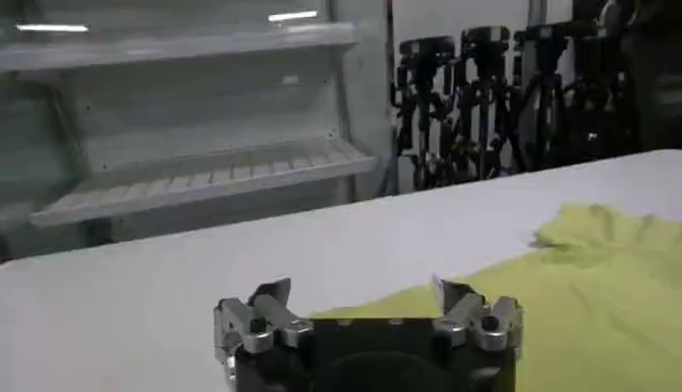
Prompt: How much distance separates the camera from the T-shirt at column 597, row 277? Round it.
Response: 33 cm.

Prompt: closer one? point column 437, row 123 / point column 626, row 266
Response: Point column 626, row 266.

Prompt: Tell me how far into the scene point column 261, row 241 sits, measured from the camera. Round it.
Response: 47 cm.

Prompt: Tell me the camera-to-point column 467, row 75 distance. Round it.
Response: 132 cm.

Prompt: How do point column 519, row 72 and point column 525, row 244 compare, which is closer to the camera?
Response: Point column 525, row 244.

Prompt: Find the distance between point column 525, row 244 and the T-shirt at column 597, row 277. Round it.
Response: 8 cm.

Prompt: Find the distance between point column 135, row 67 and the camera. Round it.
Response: 112 cm.

